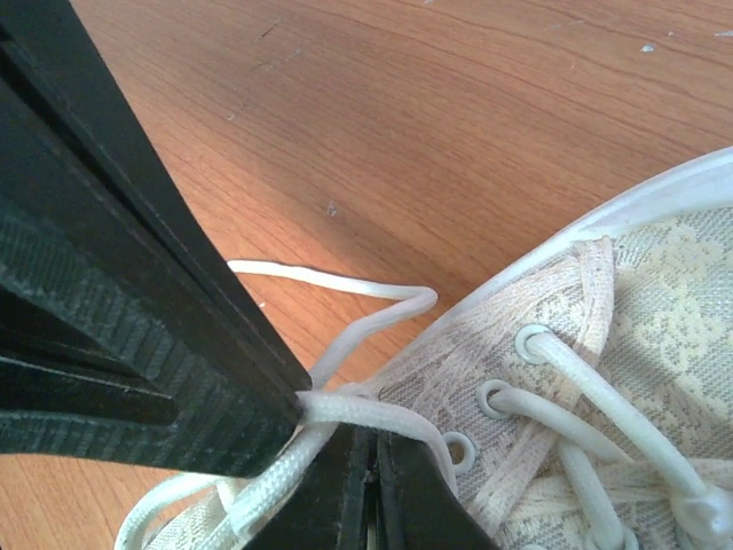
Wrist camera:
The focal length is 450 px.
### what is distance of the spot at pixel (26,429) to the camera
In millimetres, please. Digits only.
61

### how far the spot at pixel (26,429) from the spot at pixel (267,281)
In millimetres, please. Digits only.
131

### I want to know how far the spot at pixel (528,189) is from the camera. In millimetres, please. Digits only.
166

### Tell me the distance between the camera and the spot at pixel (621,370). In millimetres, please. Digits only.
101

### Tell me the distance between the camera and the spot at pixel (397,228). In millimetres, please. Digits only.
179

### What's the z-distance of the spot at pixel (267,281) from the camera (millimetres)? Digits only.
192

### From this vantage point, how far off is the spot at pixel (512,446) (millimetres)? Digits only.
90

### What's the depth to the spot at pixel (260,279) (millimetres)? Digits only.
193

